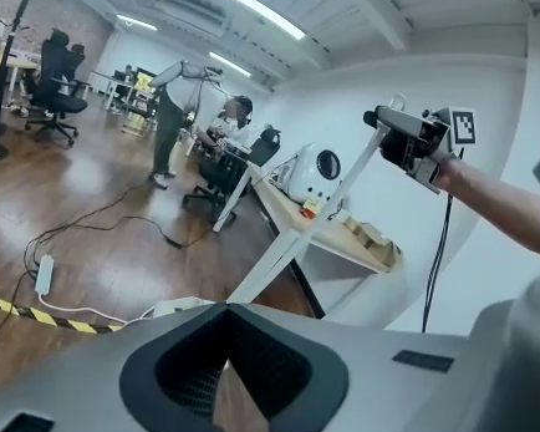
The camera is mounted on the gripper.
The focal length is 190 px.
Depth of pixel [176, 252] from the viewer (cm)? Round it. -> 123 cm.
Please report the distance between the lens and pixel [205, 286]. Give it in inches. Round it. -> 46 in.
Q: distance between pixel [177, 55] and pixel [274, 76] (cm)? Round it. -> 269 cm.
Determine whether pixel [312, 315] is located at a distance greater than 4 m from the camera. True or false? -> False.
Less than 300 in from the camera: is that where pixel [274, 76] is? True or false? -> True.
